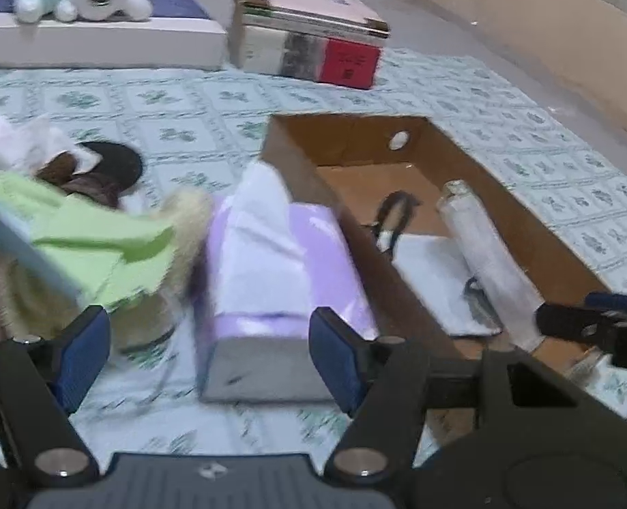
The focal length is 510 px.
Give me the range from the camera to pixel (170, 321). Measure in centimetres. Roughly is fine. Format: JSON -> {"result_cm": 32}
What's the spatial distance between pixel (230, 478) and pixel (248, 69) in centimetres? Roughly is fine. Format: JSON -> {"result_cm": 72}
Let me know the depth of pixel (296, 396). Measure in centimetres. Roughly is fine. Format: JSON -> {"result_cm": 31}
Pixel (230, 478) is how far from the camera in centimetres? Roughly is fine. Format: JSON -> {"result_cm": 6}
